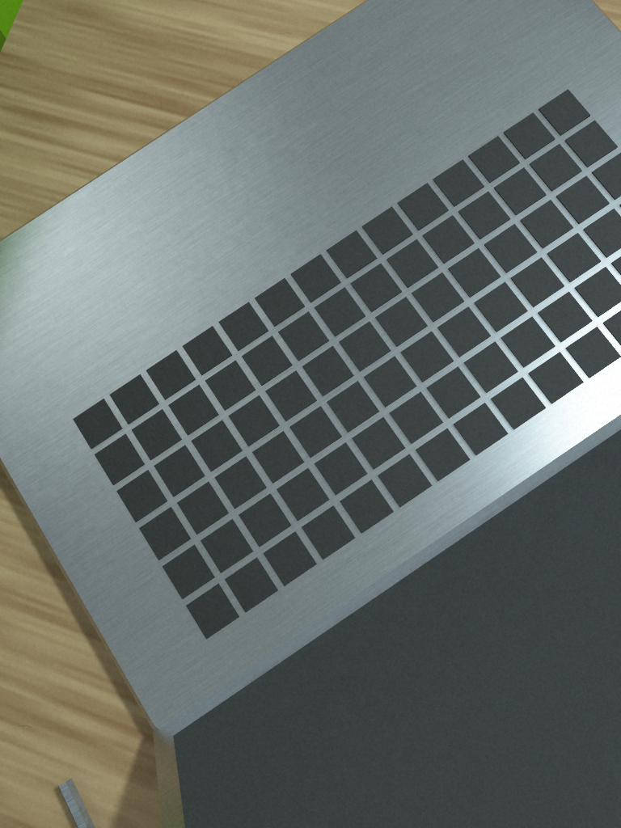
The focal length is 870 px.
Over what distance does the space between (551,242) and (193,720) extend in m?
0.25

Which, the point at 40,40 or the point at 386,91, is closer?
the point at 386,91

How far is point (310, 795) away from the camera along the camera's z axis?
10.74 inches

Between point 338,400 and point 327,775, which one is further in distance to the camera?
point 338,400

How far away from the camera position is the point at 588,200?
0.37m

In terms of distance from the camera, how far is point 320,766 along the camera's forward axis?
0.28 m

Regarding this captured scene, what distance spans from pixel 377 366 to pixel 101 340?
12.3cm

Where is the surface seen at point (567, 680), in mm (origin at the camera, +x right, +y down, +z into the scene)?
(76, 79, 256)

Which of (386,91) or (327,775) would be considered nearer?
(327,775)

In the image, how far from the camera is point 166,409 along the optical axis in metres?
0.37

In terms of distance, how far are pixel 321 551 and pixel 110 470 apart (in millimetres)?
97

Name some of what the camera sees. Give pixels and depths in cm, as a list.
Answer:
- laptop (349, 424): 36.4 cm

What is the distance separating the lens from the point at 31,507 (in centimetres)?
37.1

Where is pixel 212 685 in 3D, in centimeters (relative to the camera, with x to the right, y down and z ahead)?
(-3.9, 10.9, 34.8)

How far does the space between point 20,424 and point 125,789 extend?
159 millimetres

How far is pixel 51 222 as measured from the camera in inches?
15.70

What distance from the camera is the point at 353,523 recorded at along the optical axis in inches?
14.01

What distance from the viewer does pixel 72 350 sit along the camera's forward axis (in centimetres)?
38.4
